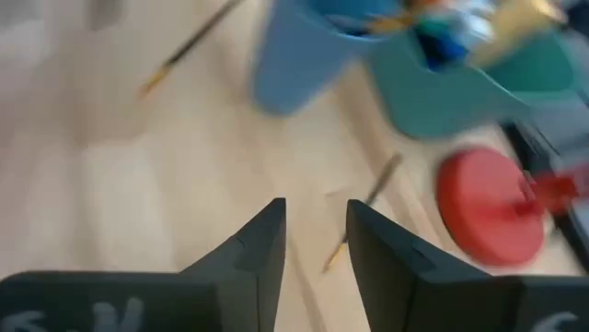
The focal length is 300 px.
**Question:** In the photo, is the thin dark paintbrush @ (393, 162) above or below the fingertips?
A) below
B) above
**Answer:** B) above

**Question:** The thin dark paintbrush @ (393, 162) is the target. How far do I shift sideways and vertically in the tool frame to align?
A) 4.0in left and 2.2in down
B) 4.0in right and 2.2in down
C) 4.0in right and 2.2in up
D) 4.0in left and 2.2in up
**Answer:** B) 4.0in right and 2.2in down

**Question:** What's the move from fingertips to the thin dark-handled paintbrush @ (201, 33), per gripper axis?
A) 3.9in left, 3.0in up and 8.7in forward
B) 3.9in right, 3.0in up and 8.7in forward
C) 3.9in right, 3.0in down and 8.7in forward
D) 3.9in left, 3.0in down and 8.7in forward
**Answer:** A) 3.9in left, 3.0in up and 8.7in forward

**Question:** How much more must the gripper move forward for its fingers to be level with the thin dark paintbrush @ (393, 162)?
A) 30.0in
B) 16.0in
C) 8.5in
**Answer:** C) 8.5in

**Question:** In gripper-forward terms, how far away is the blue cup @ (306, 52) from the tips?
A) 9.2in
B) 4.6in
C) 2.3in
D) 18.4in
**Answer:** B) 4.6in

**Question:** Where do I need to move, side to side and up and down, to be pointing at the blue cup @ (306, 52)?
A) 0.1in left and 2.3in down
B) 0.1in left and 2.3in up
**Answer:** B) 0.1in left and 2.3in up

